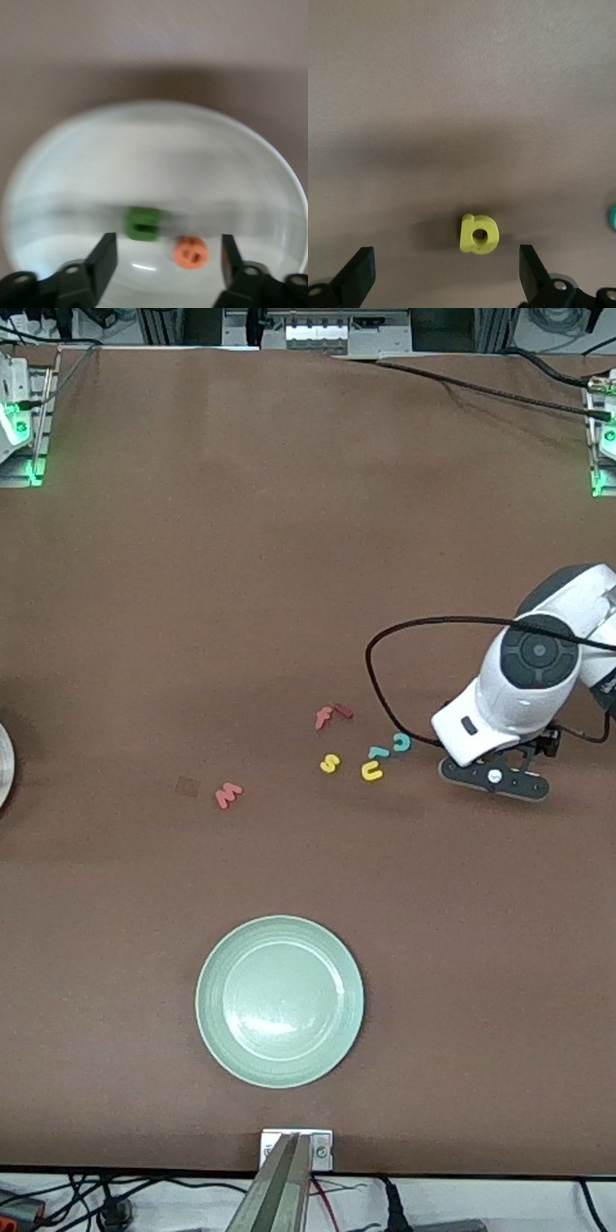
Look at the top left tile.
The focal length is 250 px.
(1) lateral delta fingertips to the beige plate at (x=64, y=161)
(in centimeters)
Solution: Roughly 6.5 centimeters to the left for the beige plate at (x=64, y=161).
